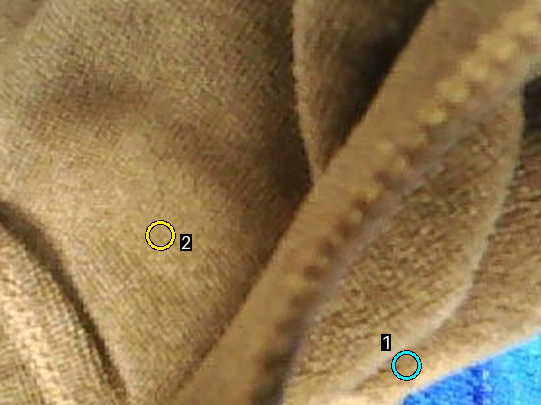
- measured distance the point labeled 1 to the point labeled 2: 4.8 centimetres.
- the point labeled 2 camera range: 16.7 centimetres.
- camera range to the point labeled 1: 15.2 centimetres.
